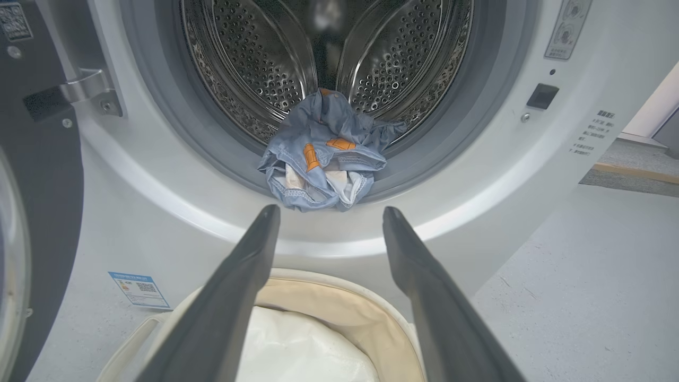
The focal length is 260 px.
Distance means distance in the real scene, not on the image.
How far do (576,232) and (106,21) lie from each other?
4.098 ft

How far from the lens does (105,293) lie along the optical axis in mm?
430

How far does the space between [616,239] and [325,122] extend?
115.5 centimetres

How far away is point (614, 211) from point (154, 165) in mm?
1497

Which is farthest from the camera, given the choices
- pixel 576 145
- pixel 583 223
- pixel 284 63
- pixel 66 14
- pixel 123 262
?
pixel 583 223

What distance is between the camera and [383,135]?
355 millimetres

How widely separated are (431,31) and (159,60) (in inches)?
19.23

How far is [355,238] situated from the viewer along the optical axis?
37.9 centimetres

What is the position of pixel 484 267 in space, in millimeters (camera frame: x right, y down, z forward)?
(232, 130, 403)

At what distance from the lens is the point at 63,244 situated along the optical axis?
8.44 inches

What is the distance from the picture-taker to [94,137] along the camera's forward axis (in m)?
0.251

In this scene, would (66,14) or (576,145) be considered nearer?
(66,14)

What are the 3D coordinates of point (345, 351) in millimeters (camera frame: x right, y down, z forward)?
(14, 256, 395)

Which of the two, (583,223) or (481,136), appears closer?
(481,136)

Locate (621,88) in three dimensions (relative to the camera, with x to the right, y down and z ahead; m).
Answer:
(0.260, -0.088, 0.220)

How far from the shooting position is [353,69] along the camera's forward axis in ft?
1.896

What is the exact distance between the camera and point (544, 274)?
0.717m

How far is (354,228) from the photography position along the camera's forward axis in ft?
1.205

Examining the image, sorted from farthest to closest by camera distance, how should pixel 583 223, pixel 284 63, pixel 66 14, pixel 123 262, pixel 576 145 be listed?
pixel 583 223
pixel 284 63
pixel 123 262
pixel 576 145
pixel 66 14

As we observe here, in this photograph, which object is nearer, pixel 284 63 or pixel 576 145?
pixel 576 145

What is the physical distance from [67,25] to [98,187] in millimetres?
167

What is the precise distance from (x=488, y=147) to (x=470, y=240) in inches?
5.46

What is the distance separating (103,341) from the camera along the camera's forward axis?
0.462 m
